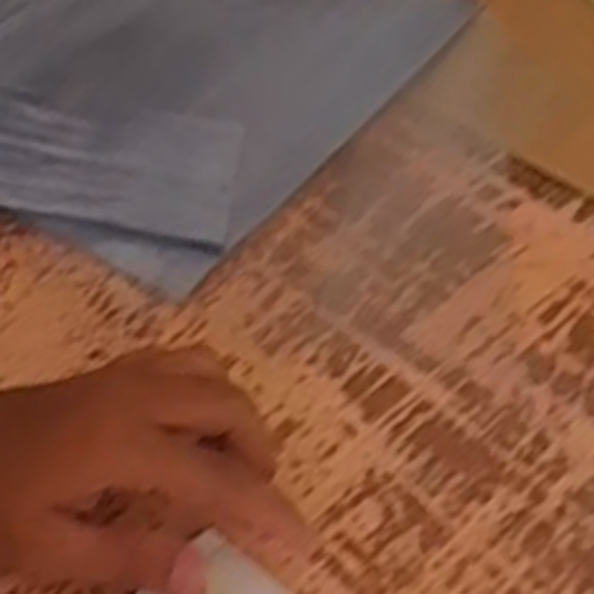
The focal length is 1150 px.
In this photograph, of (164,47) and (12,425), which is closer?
(12,425)

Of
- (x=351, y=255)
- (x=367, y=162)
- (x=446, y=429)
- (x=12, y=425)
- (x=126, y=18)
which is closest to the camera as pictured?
(x=12, y=425)

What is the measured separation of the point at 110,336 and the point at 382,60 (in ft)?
1.086

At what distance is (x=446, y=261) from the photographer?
65.7 centimetres

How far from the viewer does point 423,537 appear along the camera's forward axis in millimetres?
518

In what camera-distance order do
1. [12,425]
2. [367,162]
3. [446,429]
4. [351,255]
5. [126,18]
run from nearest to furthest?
[12,425] < [446,429] < [351,255] < [367,162] < [126,18]

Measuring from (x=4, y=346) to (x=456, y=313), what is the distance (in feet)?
0.779

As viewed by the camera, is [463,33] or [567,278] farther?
[463,33]

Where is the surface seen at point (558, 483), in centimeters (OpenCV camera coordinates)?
(11.8, 8.4, 55.5)

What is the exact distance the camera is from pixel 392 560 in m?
0.508

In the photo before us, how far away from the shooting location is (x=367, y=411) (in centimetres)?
56.7

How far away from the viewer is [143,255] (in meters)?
0.609

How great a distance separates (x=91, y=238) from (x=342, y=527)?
208 mm

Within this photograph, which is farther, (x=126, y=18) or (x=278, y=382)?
(x=126, y=18)

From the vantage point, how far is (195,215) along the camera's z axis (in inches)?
24.81

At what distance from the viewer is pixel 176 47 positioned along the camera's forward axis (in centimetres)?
77.8

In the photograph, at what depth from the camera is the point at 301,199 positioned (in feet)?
2.196

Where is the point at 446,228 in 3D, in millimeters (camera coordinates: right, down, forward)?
(85, -40, 678)

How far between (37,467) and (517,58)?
0.515 meters

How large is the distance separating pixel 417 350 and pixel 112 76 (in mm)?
276

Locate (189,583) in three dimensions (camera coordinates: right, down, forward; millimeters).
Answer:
(-42, 109, 452)

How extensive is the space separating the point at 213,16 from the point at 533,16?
0.801 ft

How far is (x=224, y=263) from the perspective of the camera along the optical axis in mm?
618
